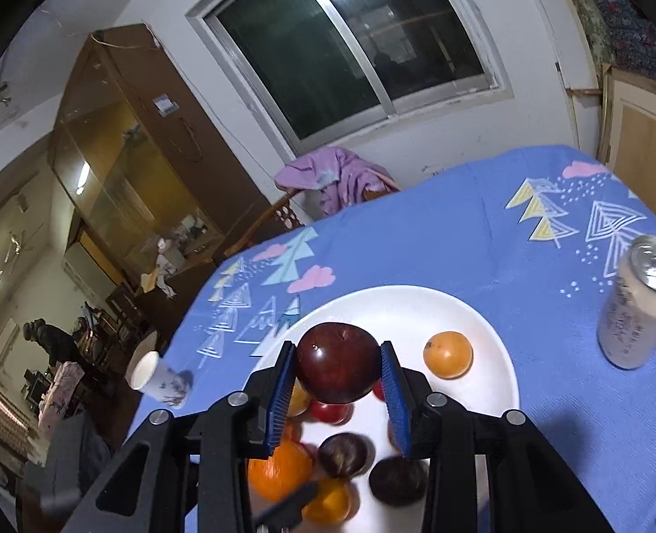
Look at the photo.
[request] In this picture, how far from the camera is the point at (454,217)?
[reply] Its depth is about 0.343 m.
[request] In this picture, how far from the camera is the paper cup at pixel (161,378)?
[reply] Its depth is about 0.327 m.
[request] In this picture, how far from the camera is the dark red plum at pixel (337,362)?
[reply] Its depth is about 0.105 m.
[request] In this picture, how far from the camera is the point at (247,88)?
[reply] Its depth is about 1.156 m.
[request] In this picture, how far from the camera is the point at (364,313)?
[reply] Its depth is about 0.278 m.
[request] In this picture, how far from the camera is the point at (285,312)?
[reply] Its depth is about 0.390 m.
